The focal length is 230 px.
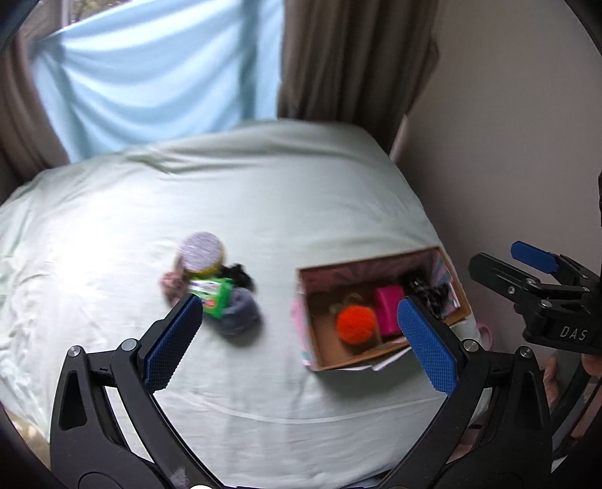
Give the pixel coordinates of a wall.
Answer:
(508,132)

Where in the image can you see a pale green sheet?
[263,188]

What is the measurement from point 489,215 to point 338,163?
1.736 feet

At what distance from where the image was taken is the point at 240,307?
38.2cm

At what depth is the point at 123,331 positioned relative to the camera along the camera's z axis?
0.351 meters

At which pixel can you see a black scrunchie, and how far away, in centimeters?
[241,275], 45.7 centimeters

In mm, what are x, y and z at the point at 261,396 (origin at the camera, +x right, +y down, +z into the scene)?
(-68, 285, 329)

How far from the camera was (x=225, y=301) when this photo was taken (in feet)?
1.270

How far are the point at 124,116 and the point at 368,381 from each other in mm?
1216

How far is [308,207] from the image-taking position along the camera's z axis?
580 mm

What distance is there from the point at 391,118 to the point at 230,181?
719mm

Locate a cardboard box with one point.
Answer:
[320, 350]

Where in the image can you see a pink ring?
(485, 335)

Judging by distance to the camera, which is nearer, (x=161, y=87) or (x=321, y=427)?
(x=321, y=427)

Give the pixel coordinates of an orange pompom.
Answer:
(356,324)

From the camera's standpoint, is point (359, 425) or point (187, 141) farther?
point (187, 141)

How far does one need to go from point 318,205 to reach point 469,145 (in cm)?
56.8

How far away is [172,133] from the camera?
32.53 inches

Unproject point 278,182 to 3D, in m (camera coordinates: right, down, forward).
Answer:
(-0.056, -0.141, 0.617)

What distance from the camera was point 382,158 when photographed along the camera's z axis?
0.719 meters

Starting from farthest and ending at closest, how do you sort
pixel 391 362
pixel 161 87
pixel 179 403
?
pixel 161 87
pixel 391 362
pixel 179 403

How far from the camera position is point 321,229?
0.546 m

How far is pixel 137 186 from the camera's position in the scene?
23.04 inches
